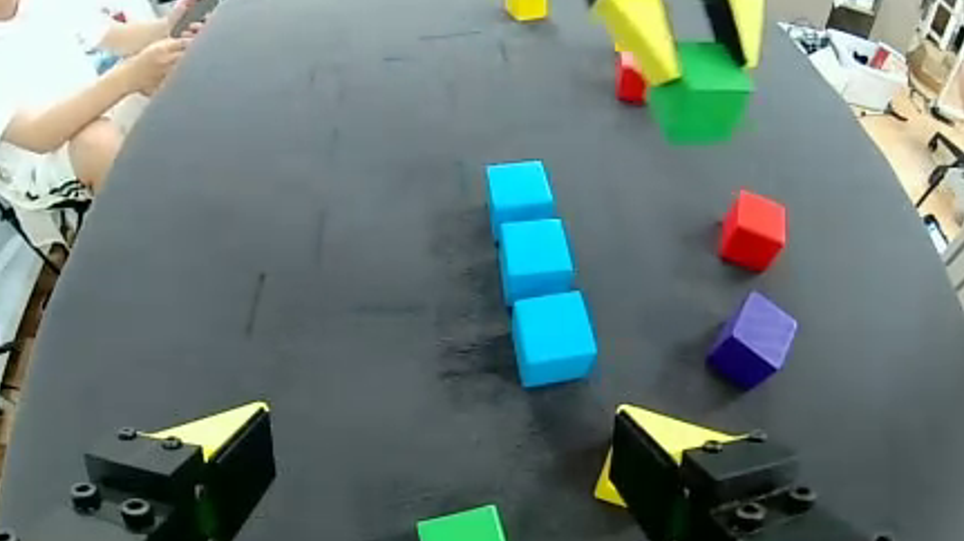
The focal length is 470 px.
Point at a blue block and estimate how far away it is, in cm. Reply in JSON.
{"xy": [555, 343], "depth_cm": 18.7}
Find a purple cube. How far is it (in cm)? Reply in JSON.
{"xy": [754, 343], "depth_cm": 17.3}
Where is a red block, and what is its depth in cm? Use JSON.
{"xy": [754, 231], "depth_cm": 20.9}
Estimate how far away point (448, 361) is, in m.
0.218
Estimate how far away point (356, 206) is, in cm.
28.1
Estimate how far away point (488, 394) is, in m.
0.206
